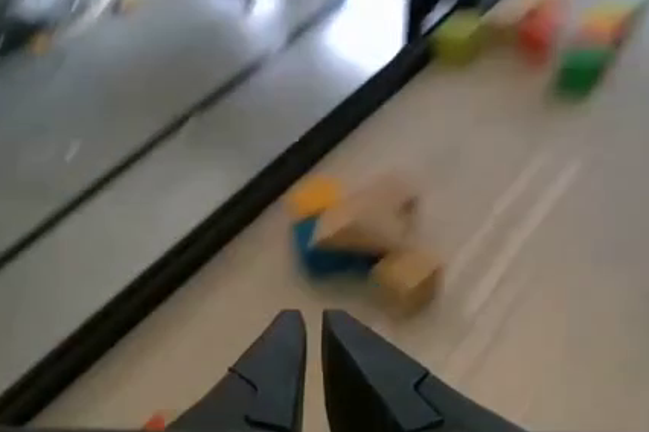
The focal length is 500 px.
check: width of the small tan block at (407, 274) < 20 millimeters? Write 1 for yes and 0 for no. 0
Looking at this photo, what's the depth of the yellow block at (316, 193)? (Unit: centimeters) Its depth is about 34.9 centimeters.
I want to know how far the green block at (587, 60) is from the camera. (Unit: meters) Approximately 0.392 meters.
